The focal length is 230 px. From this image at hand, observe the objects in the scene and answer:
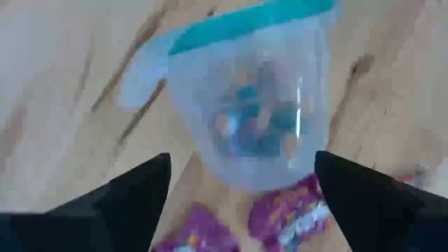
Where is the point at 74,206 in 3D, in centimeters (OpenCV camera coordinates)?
(-3.9, 2.1, 5.9)

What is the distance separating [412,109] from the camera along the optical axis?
199mm

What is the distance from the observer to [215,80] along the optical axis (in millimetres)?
172

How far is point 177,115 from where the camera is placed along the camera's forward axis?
16.7 centimetres

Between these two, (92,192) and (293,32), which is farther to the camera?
(293,32)

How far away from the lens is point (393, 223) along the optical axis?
64mm

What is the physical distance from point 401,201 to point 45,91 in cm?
19.6

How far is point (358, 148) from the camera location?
192mm

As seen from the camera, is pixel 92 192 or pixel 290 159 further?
pixel 290 159

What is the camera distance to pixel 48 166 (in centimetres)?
15.3

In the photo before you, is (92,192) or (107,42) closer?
(92,192)

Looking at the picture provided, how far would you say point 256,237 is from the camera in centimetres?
18.0

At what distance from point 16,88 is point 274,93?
0.589 feet

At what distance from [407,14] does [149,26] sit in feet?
0.710

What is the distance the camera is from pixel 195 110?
17.0 centimetres

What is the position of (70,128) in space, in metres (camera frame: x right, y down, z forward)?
(-0.105, 0.002, 0.154)

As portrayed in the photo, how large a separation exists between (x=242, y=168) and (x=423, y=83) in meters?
0.180

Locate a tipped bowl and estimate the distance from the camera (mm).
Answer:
(252, 105), 177 mm
